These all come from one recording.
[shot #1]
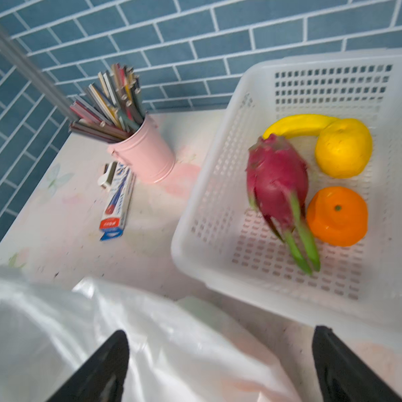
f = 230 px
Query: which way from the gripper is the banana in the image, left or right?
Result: right
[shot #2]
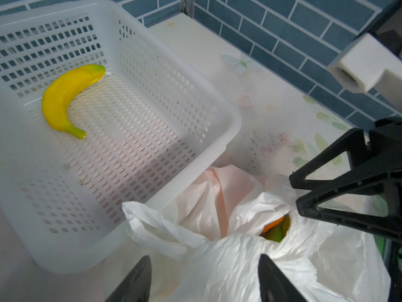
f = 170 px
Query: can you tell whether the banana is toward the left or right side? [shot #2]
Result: left
